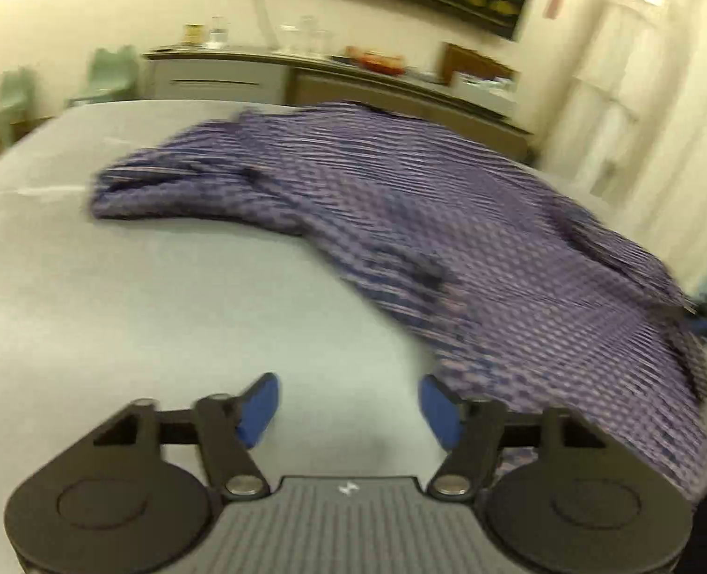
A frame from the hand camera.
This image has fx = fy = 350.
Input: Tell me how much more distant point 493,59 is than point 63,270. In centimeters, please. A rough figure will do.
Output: 125
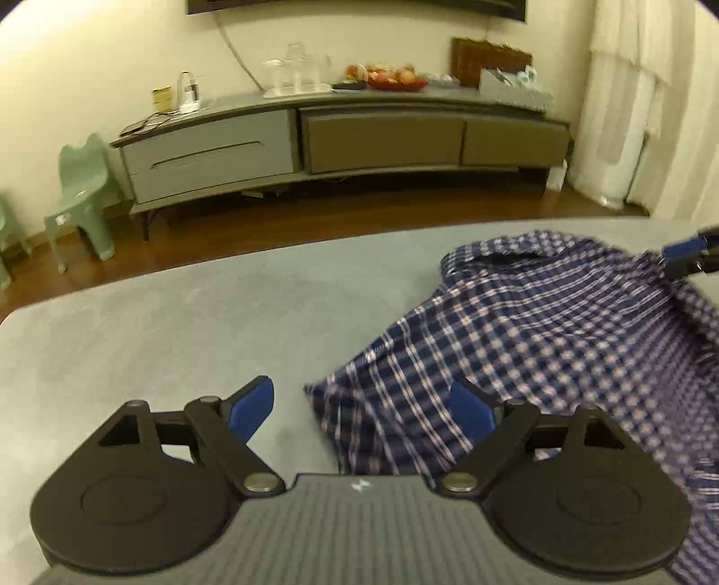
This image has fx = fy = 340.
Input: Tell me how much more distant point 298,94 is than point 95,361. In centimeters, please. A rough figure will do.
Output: 78
